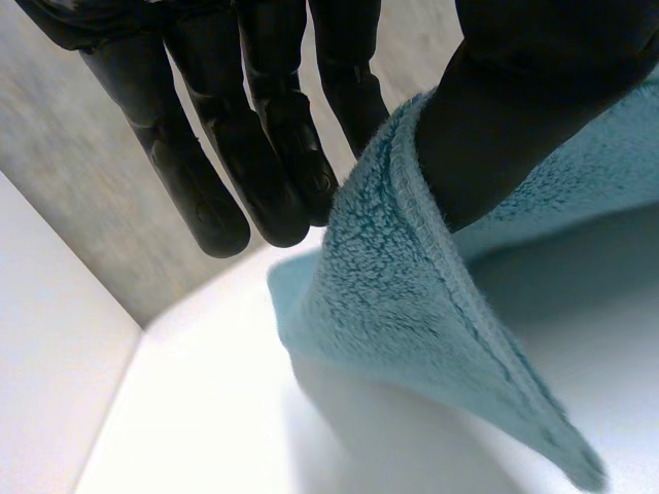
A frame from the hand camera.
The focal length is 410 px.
Operator: Camera distance of the white table at <206, 411>? In millimetres, please. Answer in a sentence.
Robot: From where the picture was taken, the white table at <206, 411> is about 372 millimetres away.
Operator: In the actual world, the surface at <390, 47> is how far from the surface at <209, 265>? In millimetres, please. Answer in a sentence.
Robot: The direct distance between the surface at <390, 47> and the surface at <209, 265> works out to 473 millimetres.
Operator: Depth of the surface at <189, 259> from the viewer? In millimetres, please. Answer in a sentence.
Robot: The surface at <189, 259> has a depth from the camera of 678 millimetres.
Operator: Need to know the nearer one: the surface at <115, 383> or the surface at <390, 47>. Answer in a sentence.
Robot: Comparing the surface at <115, 383> and the surface at <390, 47>, the smaller distance from the camera belongs to the surface at <115, 383>.
Operator: Let me know the depth of the surface at <209, 265>. In millimetres, please. Answer in a sentence.
Robot: Relative to the camera, the surface at <209, 265> sits at a depth of 689 millimetres.
Operator: Depth reading at the surface at <38, 53>? In millimetres, please. Answer in a sentence.
Robot: The distance from the camera to the surface at <38, 53> is 554 millimetres.
Operator: Could you estimate how far the surface at <270, 262> is from the camera? In millimetres, please. Answer in a sentence.
Robot: The distance between the lens and the surface at <270, 262> is 612 millimetres.
Operator: the depth at the surface at <73, 222>? In millimetres, please. Answer in a sentence.
Robot: The z-distance from the camera to the surface at <73, 222> is 620 millimetres.
